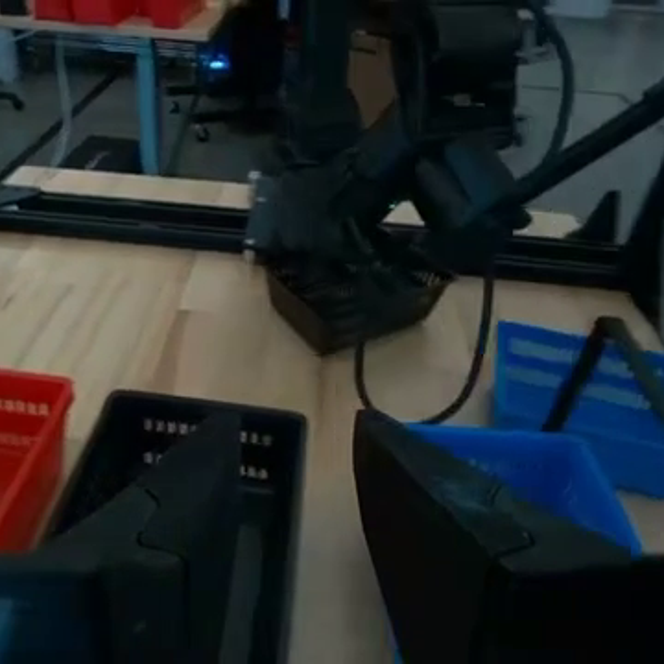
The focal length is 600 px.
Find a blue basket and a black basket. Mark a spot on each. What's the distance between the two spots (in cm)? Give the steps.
Blue basket: pixel (639, 450), depth ≈ 40.3 cm
Black basket: pixel (327, 297), depth ≈ 50.9 cm
Offset across the image ≈ 22.8 cm
Depth offset = 50.9 − 40.3 = 10.6 cm
Distance = √(offset across the image² + depth offset²) = √(22.8² + 10.6²) = 25.1 cm
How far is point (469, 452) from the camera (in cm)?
32.7
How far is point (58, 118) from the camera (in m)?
3.57
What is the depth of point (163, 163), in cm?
266.3
